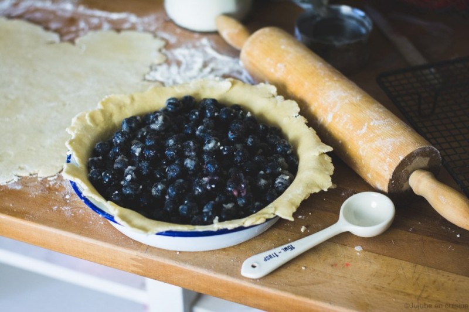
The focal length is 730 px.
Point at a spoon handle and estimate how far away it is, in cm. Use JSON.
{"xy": [285, 252], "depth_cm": 60.1}
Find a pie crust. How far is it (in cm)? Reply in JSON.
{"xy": [226, 95], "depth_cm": 72.5}
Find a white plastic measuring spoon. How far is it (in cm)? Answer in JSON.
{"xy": [350, 220], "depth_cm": 62.6}
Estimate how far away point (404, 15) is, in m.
0.979
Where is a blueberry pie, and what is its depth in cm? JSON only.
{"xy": [196, 156], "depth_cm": 63.8}
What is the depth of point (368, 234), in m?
0.621
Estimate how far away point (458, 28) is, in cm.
94.4
